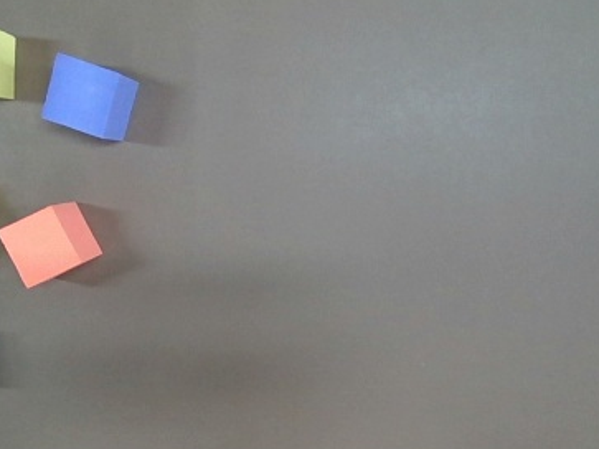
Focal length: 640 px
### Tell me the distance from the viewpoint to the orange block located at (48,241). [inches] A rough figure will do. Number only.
23

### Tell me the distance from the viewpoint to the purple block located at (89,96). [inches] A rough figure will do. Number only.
22

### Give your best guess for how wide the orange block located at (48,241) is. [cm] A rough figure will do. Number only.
8

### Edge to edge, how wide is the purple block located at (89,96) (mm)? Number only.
75

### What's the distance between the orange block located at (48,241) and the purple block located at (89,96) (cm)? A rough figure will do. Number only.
14

